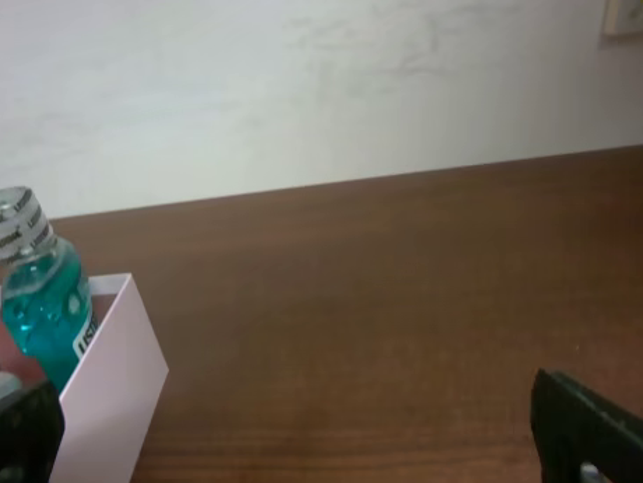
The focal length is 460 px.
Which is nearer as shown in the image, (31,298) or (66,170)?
(31,298)

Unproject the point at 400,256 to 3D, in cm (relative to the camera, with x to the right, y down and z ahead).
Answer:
(7.5, 1.5, 45.0)

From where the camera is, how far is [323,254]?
47.0 cm

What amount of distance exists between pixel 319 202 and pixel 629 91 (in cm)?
39.8

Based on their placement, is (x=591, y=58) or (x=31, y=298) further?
(x=591, y=58)

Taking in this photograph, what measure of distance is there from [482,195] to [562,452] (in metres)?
0.492

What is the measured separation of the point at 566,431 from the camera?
81 mm

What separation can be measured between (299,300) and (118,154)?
362mm

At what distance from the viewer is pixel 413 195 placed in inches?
22.25

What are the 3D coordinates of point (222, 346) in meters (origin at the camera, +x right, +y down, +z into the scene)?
(-0.080, 0.085, 0.363)

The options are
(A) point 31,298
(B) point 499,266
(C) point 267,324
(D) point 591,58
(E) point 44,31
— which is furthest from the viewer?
(D) point 591,58

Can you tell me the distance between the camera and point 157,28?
20.36 inches

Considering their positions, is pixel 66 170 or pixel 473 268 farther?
pixel 66 170

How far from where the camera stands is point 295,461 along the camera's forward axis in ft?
0.888

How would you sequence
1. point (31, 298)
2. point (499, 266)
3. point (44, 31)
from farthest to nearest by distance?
point (44, 31) → point (499, 266) → point (31, 298)

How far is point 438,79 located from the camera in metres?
0.563

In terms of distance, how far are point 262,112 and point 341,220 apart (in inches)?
7.02

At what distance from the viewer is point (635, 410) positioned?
28.3cm

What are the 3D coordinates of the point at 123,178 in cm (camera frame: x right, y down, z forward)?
(-27.7, -8.8, 61.2)

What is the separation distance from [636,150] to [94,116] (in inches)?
27.38

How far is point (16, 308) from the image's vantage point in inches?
8.23

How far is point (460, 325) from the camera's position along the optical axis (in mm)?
358

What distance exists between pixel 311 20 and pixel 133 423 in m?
0.457
